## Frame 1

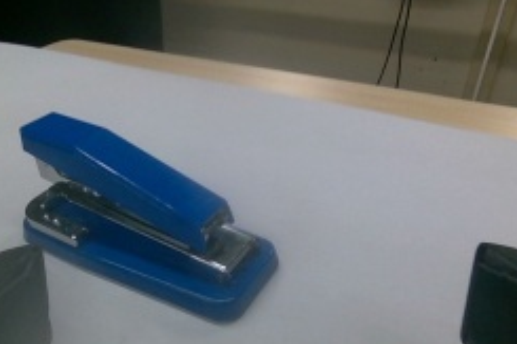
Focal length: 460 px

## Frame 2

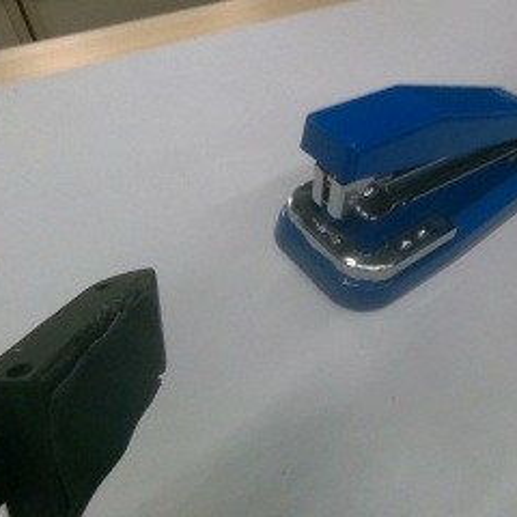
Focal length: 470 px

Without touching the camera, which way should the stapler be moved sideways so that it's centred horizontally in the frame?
Left
